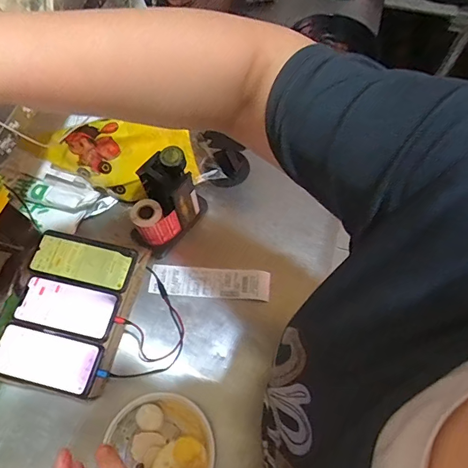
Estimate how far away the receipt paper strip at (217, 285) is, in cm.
74.9
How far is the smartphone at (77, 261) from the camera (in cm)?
67.0
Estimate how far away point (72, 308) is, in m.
0.631
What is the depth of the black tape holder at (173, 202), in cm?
72.9
